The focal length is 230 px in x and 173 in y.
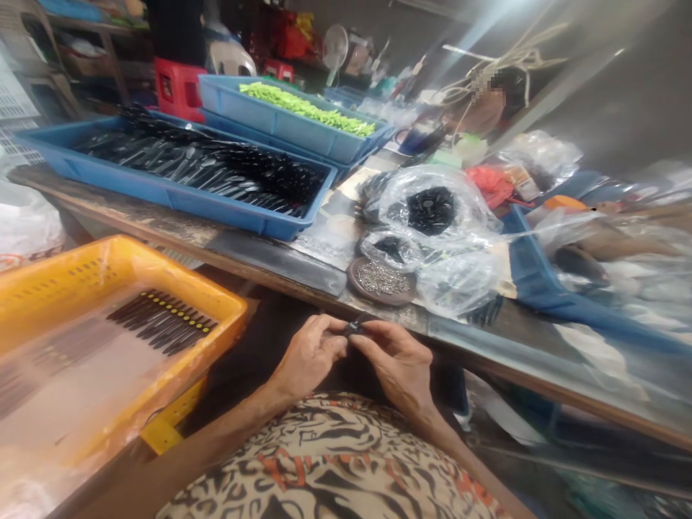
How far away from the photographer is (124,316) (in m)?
0.474

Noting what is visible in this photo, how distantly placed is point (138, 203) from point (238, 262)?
218 mm

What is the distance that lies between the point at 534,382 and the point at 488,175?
86.6cm

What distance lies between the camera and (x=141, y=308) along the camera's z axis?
50.1 cm

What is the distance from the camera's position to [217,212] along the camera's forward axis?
0.322 m

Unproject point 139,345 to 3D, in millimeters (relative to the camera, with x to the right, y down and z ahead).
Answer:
(-473, 266, 443)

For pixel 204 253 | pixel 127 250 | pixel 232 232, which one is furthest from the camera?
pixel 127 250

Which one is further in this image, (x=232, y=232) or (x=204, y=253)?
(x=232, y=232)

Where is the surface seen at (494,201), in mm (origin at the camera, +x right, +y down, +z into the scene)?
(514, -276, 931)

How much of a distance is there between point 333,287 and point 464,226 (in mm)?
326

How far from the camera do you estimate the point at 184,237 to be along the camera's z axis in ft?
0.986

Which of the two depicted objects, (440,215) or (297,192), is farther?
(440,215)

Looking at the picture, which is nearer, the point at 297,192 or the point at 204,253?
the point at 204,253

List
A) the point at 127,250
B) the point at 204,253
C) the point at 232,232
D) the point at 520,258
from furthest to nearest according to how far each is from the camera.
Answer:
the point at 520,258
the point at 127,250
the point at 232,232
the point at 204,253

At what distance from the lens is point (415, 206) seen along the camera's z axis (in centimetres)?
53.4

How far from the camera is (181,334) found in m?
0.490

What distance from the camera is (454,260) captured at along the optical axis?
0.394m

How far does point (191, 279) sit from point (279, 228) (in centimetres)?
23.7

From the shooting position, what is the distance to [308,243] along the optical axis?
397 mm

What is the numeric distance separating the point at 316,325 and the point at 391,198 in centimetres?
32.1

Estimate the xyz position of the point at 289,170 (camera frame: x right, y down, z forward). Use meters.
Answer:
(-0.107, -0.221, 0.413)

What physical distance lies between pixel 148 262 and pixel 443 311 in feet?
1.805

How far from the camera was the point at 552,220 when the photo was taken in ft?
1.738
